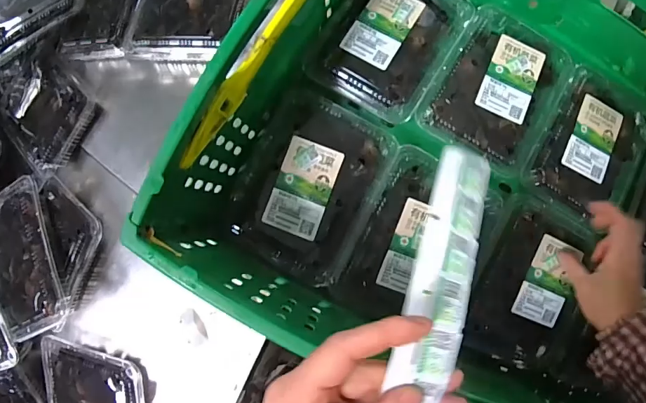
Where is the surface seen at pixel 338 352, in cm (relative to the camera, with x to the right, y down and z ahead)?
(0.4, 6.8, 18.7)

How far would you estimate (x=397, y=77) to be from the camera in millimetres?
424

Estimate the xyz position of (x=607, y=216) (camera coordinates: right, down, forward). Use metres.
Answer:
(0.260, 0.017, 0.335)

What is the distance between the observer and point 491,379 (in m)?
0.417

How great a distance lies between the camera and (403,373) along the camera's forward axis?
0.201 m

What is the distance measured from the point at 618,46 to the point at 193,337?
600 mm

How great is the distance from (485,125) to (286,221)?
242 mm

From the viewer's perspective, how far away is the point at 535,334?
455 millimetres

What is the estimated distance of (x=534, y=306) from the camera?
0.400 meters

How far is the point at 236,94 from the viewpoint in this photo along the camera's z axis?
0.340 m

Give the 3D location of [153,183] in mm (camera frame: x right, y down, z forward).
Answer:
(-117, -10, 277)

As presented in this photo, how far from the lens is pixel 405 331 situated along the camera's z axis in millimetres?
187

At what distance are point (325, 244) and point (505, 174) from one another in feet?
0.698

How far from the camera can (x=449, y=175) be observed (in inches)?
9.87

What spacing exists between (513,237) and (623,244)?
128mm

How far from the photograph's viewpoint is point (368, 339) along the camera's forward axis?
18.7cm
